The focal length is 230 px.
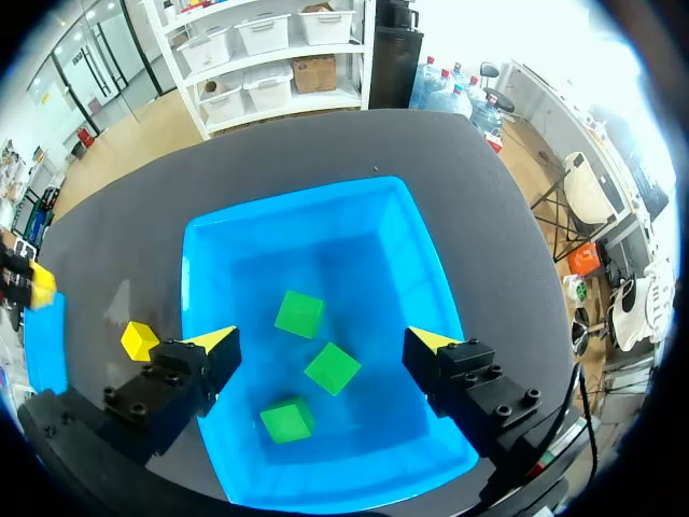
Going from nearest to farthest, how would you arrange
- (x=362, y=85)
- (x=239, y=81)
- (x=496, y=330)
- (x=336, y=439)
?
(x=336, y=439) < (x=496, y=330) < (x=239, y=81) < (x=362, y=85)

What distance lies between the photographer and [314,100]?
1218mm

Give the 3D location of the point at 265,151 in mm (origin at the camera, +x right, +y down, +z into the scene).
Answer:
(-88, -134, 275)

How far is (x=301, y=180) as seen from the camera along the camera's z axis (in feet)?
0.825

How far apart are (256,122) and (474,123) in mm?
1372

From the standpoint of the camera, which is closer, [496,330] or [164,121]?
[496,330]

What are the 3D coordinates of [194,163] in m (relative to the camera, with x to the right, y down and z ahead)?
(-0.204, -0.132, 0.277)

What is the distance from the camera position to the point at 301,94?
124.8cm

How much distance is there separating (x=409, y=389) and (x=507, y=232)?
0.216 meters

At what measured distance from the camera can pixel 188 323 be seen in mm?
124

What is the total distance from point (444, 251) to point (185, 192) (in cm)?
32.5

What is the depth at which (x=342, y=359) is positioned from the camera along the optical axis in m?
0.144

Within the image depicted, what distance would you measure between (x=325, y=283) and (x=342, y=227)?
2.02 inches

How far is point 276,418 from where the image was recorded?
12.6cm

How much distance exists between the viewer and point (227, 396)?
0.446 ft

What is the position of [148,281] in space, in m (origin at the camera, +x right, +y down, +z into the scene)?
(-0.221, 0.036, 0.207)

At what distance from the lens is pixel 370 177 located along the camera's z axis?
9.86 inches

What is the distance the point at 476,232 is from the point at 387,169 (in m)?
0.129

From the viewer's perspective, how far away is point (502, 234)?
0.717 ft

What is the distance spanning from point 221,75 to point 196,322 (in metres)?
1.417

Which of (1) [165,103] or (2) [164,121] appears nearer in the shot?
(2) [164,121]

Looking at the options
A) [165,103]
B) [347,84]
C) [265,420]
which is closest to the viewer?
[265,420]

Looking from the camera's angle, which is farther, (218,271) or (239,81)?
(239,81)
